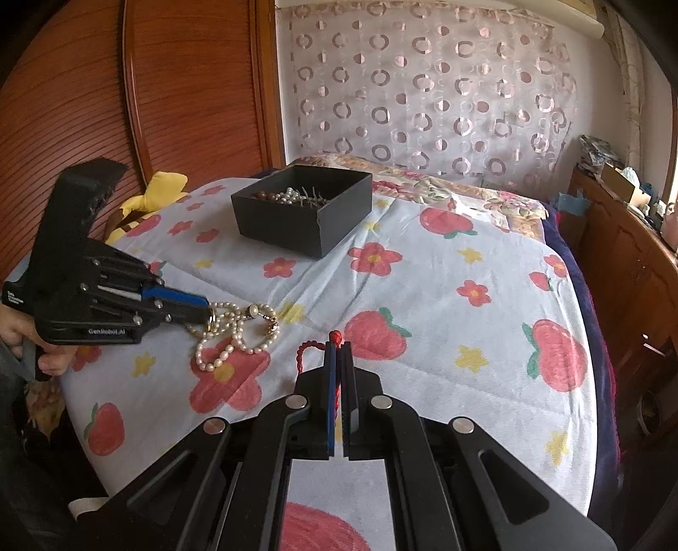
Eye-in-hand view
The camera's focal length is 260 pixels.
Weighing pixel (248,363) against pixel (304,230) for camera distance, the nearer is pixel (248,363).
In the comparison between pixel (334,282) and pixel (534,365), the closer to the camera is pixel (534,365).
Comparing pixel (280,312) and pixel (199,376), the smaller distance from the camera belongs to pixel (199,376).
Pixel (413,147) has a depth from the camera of 1785 mm.
